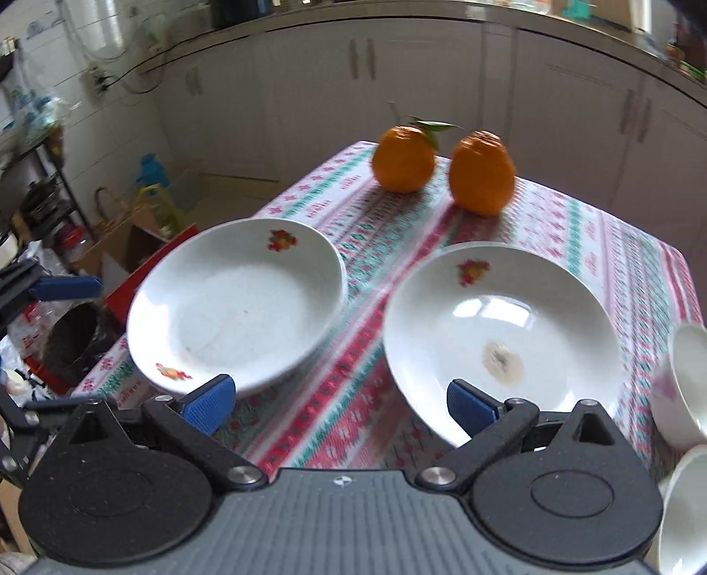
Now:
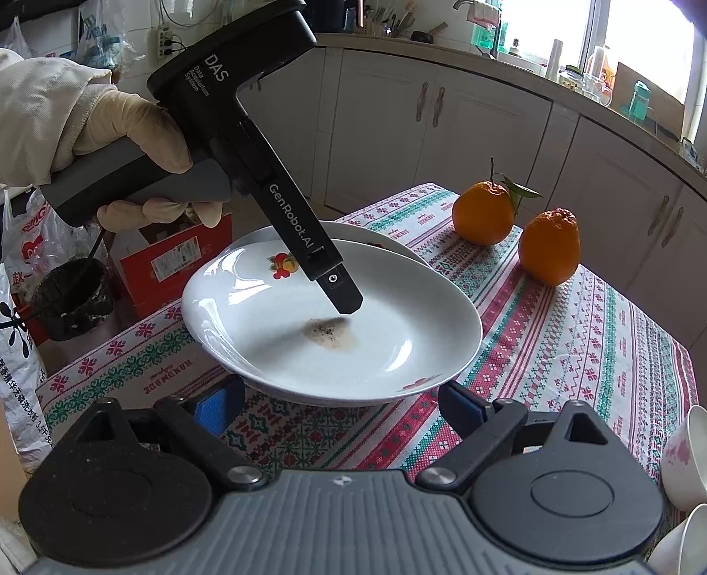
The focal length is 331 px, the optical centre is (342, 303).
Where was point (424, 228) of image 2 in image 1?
[348, 192]
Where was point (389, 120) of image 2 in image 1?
[329, 87]
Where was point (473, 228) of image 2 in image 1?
[392, 179]
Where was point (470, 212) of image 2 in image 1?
[385, 164]
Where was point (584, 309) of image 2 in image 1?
[538, 232]
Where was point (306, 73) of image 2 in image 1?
[238, 66]
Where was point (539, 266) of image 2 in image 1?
[471, 199]
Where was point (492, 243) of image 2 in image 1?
[419, 187]
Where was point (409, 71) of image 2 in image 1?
[333, 35]
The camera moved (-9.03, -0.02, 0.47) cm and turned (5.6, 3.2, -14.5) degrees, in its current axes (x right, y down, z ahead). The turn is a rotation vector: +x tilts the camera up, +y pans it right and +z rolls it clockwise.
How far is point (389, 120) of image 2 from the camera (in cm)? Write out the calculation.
Same point in image 1: (329, 87)
Lens distortion: too large to triangulate
Depth ~ 101.6 cm
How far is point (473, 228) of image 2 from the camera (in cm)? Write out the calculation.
Same point in image 1: (392, 179)
Lens distortion: too large to triangulate
Depth ~ 37.1 cm
